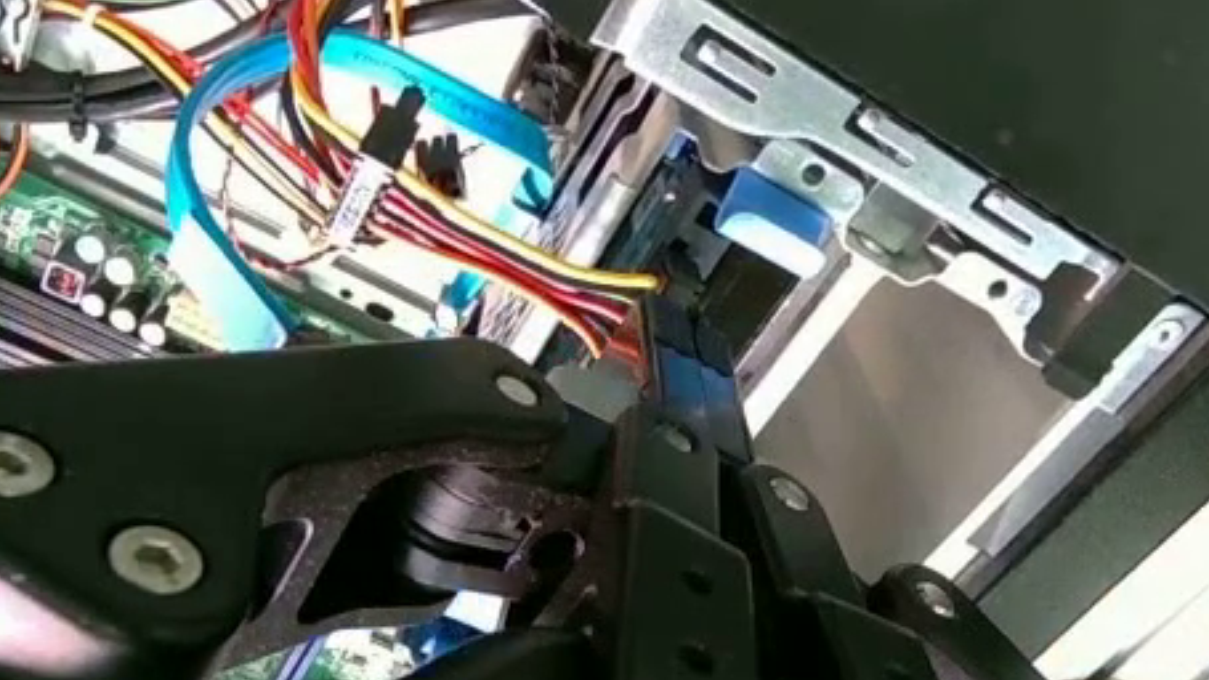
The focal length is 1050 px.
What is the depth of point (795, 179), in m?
0.15
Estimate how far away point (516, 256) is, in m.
0.16
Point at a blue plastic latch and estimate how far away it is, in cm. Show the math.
Position in the image: (769, 219)
Edges: (726, 196), (826, 252)
Size in the image = √((826 - 726)² + (252 - 196)²) = 115 px
True size ≈ 1.7 cm
Distance from the camera = focal length × true size / size in the image = 1050 × 1.7 / 115 = 15.5 cm
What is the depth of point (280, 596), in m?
0.09
